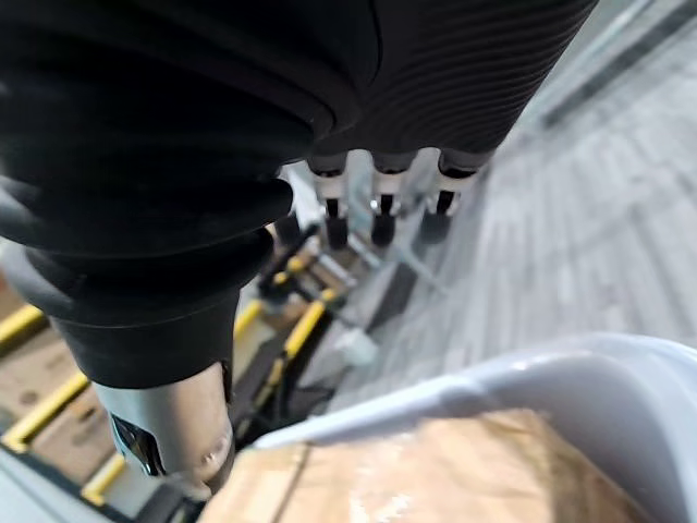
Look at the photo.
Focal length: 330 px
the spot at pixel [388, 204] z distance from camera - 17.2 cm.
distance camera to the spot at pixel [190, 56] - 4.3 cm.
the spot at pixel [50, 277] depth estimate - 6.1 cm.
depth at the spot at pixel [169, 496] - 107.7 cm.
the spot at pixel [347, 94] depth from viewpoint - 6.1 cm.
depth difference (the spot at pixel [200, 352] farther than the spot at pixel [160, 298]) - 2.5 cm.
